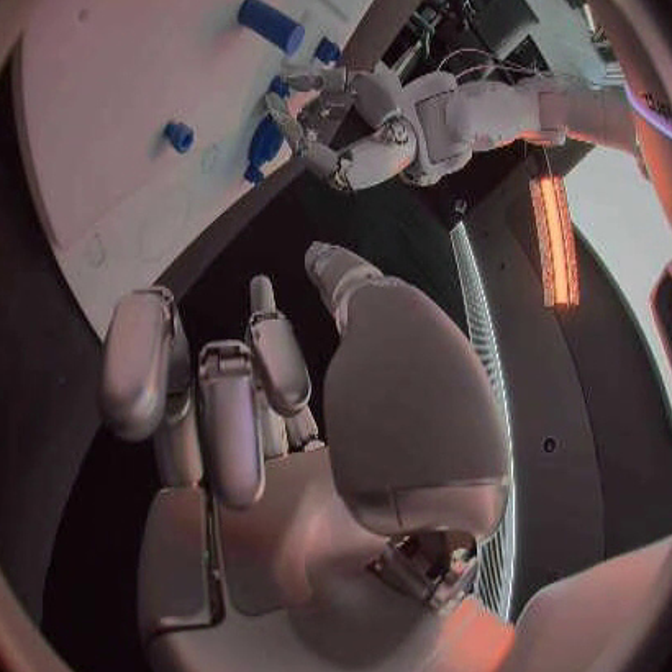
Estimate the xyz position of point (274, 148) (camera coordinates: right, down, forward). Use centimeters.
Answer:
(-7.6, -18.7, 23.1)

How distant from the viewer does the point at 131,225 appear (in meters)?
0.10

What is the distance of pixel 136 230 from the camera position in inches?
4.37

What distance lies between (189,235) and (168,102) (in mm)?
145

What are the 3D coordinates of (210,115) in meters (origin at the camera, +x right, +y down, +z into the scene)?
(-0.091, -0.128, 0.114)

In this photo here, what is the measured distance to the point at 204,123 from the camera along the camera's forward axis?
0.372ft

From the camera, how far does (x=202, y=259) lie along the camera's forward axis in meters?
0.29

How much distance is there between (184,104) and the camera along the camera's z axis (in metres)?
0.08

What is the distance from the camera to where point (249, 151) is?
0.692ft

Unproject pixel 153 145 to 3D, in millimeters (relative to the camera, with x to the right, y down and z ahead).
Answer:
(-104, -86, 81)

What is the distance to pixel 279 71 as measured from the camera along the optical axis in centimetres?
15.2

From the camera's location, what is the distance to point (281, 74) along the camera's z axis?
15.8 cm

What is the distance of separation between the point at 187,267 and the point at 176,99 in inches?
8.35

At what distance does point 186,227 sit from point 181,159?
80 millimetres

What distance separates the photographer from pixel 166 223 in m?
0.14

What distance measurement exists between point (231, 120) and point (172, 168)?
0.07 m
